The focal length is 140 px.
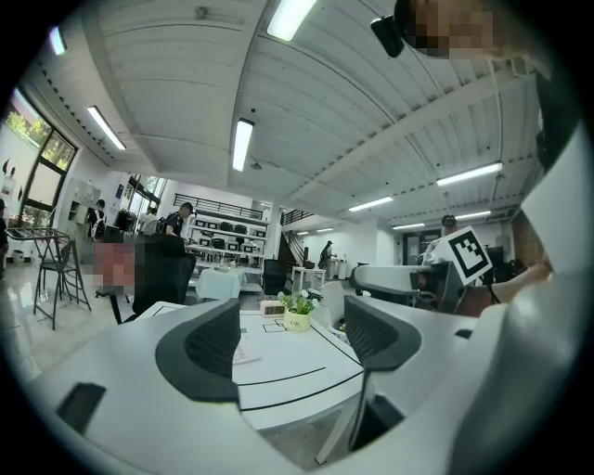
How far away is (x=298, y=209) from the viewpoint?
4.450 metres

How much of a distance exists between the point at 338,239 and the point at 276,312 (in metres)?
5.313

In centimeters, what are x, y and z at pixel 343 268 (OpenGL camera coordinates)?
(192.5, -138.3, -529.6)

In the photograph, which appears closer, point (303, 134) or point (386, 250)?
point (303, 134)

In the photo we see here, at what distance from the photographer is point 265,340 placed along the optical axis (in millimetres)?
450

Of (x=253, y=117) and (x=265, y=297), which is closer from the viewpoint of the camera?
(x=253, y=117)

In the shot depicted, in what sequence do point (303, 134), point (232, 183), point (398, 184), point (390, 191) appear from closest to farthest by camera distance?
1. point (303, 134)
2. point (398, 184)
3. point (390, 191)
4. point (232, 183)

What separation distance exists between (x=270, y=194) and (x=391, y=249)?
16.415 ft

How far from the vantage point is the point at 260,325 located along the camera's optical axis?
55.8 centimetres

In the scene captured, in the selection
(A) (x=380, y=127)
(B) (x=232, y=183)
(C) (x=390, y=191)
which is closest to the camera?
(A) (x=380, y=127)

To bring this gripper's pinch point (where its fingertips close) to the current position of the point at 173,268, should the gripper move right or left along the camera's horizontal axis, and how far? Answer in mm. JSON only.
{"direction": "left", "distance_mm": 1008}

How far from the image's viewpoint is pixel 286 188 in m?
3.795

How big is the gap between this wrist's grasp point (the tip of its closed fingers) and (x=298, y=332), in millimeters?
565

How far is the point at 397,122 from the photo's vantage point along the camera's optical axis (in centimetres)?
129.2

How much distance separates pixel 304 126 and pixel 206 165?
2403 mm

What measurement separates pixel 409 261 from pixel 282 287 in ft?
17.499

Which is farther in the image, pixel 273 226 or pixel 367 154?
pixel 273 226

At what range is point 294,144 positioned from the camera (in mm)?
2112

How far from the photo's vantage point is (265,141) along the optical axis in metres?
2.075

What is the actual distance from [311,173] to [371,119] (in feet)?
5.439

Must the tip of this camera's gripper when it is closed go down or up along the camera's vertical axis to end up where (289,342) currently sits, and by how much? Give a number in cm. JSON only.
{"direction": "down", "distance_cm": 36.1}

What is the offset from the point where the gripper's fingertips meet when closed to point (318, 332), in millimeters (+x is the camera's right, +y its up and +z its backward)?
(96, -385, -431)

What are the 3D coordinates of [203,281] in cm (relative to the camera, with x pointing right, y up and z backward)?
(-152.4, -80.0, -203.3)

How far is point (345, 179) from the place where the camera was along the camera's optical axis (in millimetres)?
2969

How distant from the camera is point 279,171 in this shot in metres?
2.962

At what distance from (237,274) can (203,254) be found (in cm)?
202.3

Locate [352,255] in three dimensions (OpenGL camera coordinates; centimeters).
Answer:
(220.7, -84.8, -517.3)
